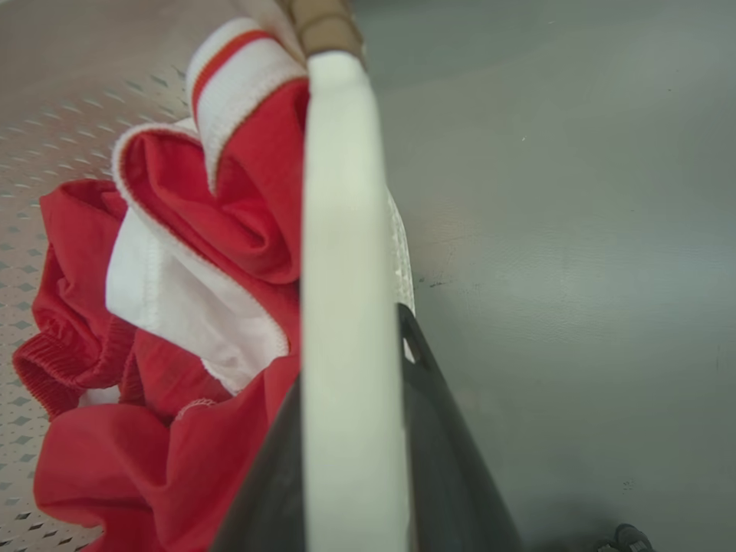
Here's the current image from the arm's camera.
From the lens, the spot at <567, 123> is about 27.8 cm away.
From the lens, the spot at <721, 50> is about 27.9 cm away.
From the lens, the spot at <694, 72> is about 27.5 cm away.
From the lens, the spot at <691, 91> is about 27.2 cm away.
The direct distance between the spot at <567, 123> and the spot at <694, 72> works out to 10.6 cm.
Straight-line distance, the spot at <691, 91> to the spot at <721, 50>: 4.9 cm.
